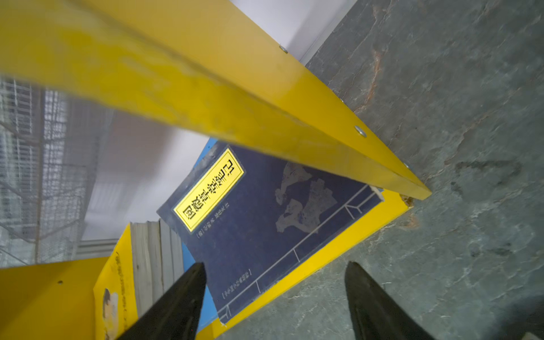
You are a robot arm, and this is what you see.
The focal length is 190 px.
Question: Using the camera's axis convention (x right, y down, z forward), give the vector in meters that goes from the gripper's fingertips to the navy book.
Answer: [-0.015, -0.012, 0.072]

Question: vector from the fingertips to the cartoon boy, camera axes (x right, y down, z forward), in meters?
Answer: [-0.258, 0.152, 0.206]

